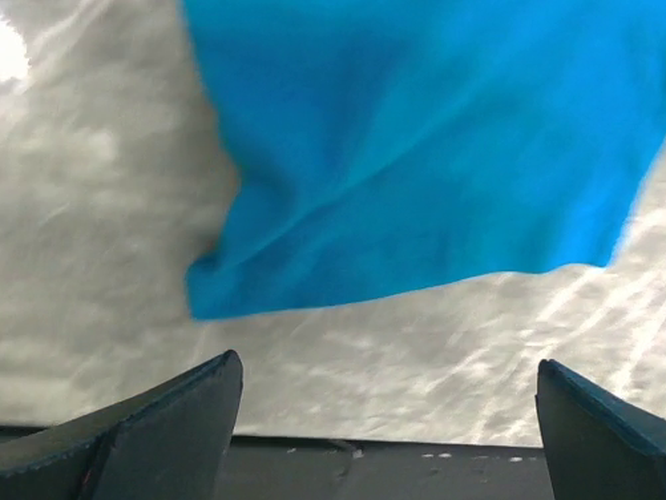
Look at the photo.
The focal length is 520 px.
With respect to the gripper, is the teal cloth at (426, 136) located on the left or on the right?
Right.
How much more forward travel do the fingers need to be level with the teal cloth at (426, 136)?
2.7 in.
